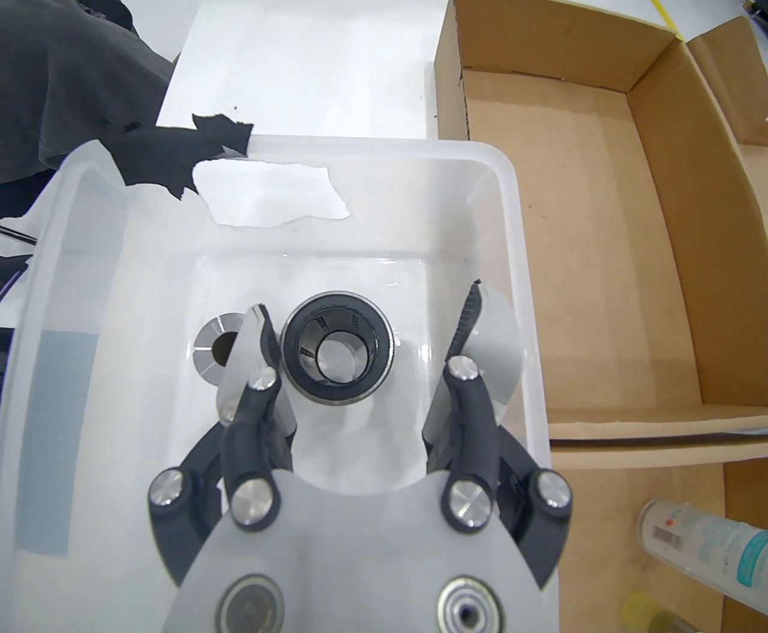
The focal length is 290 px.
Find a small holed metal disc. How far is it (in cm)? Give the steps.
Position in the image: (214, 341)
Edge pixels: (202, 376), (224, 314)
Apparent size = √((224 − 202)² + (376 − 314)²) = 66 px
Physical size ≈ 3.3 cm
Distance = focal length × physical size ÷ apparent size = 290 × 3.3 ÷ 66 = 14.5 cm
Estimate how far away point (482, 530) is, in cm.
5.3
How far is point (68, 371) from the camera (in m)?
0.114
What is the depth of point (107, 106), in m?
0.305
